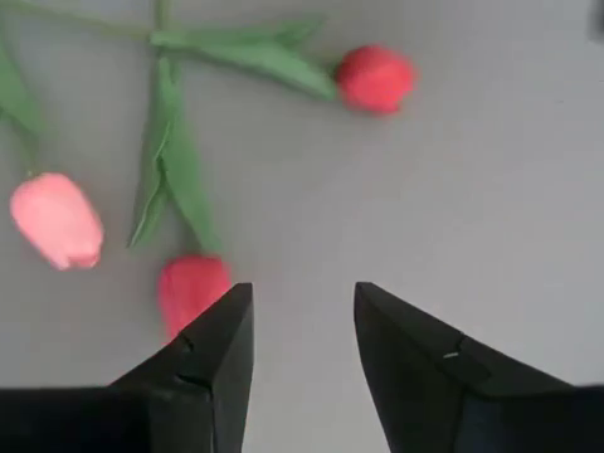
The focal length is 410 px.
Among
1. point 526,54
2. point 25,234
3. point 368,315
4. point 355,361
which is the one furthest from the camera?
point 526,54

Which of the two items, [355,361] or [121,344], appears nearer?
[121,344]

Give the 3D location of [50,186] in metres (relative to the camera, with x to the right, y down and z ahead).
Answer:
(-0.117, -0.019, 0.179)

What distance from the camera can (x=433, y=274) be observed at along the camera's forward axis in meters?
0.270

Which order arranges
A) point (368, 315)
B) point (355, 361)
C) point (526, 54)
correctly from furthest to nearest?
point (526, 54), point (355, 361), point (368, 315)

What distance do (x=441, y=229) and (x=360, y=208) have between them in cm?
5.9

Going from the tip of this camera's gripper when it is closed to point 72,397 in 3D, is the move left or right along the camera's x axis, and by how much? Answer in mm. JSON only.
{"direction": "left", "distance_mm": 20}

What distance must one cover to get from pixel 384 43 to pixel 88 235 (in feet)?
0.679

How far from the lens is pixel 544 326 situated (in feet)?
0.983

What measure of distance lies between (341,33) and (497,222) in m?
0.161

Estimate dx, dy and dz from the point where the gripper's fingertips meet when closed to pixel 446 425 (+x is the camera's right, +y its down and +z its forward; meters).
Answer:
(0.022, 0.012, -0.044)

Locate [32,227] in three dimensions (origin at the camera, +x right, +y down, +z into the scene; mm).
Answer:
(-122, 0, 172)

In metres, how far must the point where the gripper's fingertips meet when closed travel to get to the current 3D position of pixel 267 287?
0.125

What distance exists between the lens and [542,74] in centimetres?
29.9

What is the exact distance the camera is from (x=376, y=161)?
25.6 cm

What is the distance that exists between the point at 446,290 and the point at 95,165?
0.737 ft

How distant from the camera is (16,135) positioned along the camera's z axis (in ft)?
0.621

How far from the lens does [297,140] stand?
0.786ft

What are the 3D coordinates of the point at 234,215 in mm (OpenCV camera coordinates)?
(-38, -6, 226)

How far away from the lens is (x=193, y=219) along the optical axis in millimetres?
215

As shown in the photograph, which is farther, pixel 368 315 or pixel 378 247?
pixel 378 247

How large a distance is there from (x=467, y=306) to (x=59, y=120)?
268mm

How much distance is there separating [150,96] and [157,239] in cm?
7.7

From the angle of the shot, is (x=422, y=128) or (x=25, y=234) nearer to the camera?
(x=25, y=234)

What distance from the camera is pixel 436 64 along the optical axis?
27.1 cm

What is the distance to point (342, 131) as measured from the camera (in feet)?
0.817

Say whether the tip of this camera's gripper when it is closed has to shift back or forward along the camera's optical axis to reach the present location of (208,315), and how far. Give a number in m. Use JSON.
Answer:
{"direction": "back", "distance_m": 0.028}
